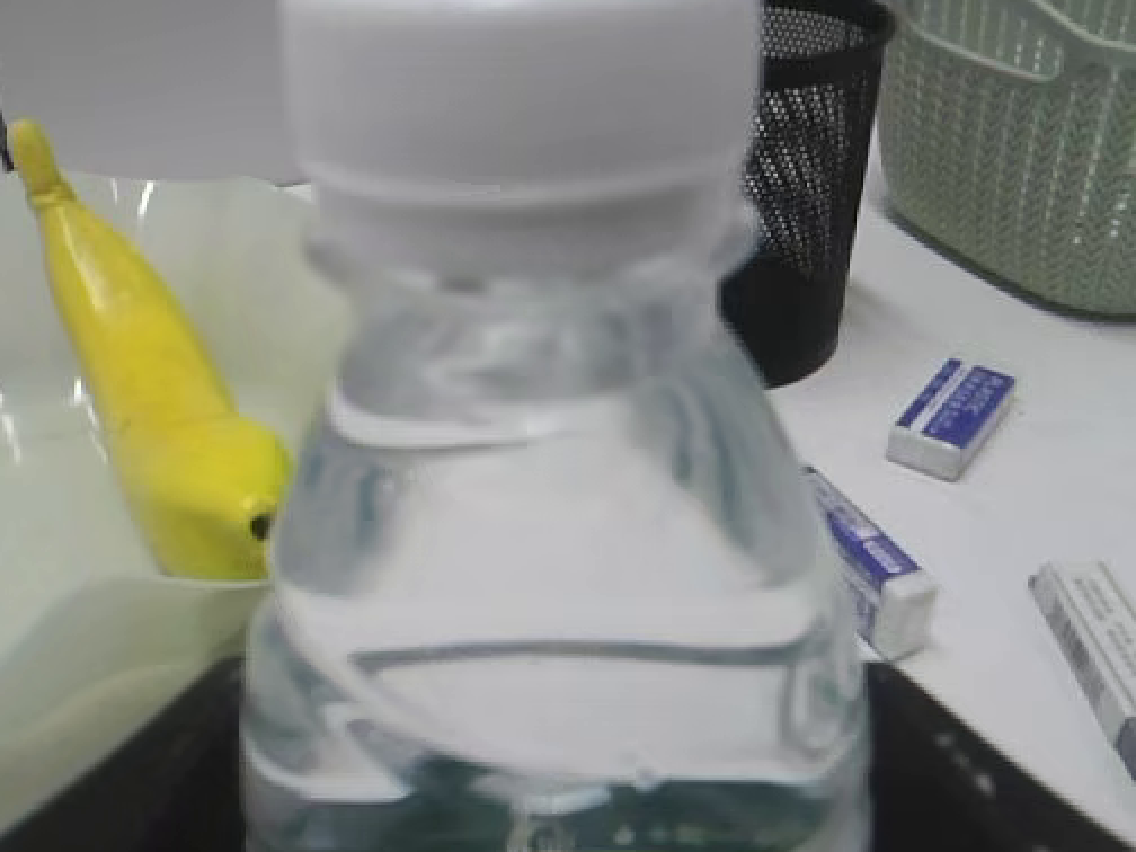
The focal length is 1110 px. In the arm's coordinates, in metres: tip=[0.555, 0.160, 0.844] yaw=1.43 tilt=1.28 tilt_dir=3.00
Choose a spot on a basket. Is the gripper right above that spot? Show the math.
Basket: pixel (1065, 118)
Where the gripper would land: below the picture
Error right in the picture ≈ 0.154 m
Error up in the picture ≈ 0.246 m
Picture right, in the arm's axes = (cos(yaw), sin(yaw)) = (cos(1.43), sin(1.43)) = (0.140, 0.990)
Picture up, in the arm's axes = (-sin(yaw), cos(yaw)) = (-0.990, 0.140)
Move = error right · picture right + error up · picture up = 0.154 · (0.140, 0.990) + 0.246 · (-0.990, 0.140) = (-0.222, 0.187) m
Goal = tip + move = (0.555, 0.160) + (-0.222, 0.187) = (0.333, 0.347) m
Distance to move = √((-0.222)² + 0.187²) = 0.290 m
Lined up (within 0.02 m)? 0.290 ≥ 0.02, so no
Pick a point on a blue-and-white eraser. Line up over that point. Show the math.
Blue-and-white eraser: pixel (961, 406)
Where the gripper would land: below the picture
Error right in the picture ≈ 0.116 m
Error up in the picture ≈ 0.177 m
Picture right, in the arm's axes = (cos(yaw), sin(yaw)) = (cos(1.43), sin(1.43)) = (0.140, 0.990)
Picture up, in the arm's axes = (-sin(yaw), cos(yaw)) = (-0.990, 0.140)
Move = error right · picture right + error up · picture up = 0.116 · (0.140, 0.990) + 0.177 · (-0.990, 0.140) = (-0.159, 0.140) m
Goal = tip + move = (0.555, 0.160) + (-0.159, 0.140) = (0.396, 0.300) m
Distance to move = √((-0.159)² + 0.140²) = 0.212 m
Lined up before the move (within 0.02 m)? 0.212 ≥ 0.02, so no
